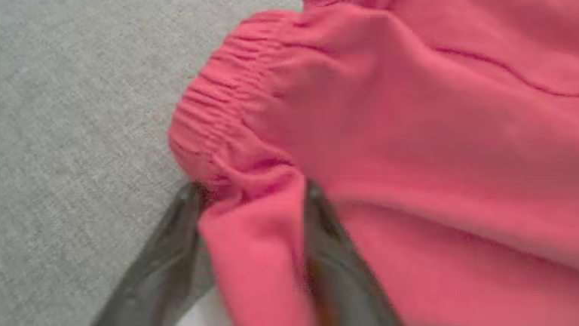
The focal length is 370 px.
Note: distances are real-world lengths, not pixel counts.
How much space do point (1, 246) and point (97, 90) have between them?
67 mm

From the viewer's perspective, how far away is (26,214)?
10.8cm

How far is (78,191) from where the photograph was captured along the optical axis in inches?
4.47

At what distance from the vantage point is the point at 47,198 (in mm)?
111

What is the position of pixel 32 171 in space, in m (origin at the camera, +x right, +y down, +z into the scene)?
(-0.087, 0.003, 0.116)

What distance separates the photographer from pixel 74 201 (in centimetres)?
11.1

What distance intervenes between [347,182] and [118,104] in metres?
0.092

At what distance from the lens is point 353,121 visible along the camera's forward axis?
105mm

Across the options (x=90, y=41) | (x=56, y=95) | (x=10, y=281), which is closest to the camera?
(x=10, y=281)

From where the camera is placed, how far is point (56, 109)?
0.434ft

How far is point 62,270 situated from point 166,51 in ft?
0.322

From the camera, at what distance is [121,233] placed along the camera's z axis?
107 millimetres

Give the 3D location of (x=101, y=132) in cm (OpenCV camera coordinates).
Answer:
(-6.8, -1.1, 12.8)

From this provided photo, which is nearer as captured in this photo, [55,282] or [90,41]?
[55,282]

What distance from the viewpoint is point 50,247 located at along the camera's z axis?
103 millimetres

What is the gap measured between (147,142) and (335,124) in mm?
67

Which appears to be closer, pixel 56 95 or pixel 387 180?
pixel 387 180

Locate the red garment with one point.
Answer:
(477, 87)
